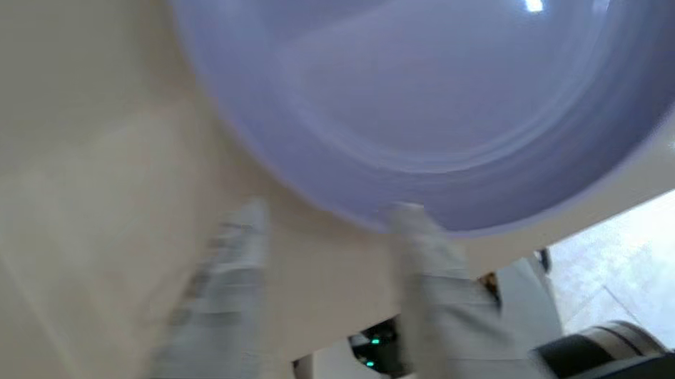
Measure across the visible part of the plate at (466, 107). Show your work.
Actual size ≈ 16.9 cm
Endpoints: (217, 107), (673, 107)
Size in the image = 673 - 217 = 456 px
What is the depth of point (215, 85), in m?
0.16
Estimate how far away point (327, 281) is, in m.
0.21
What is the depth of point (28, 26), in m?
0.17
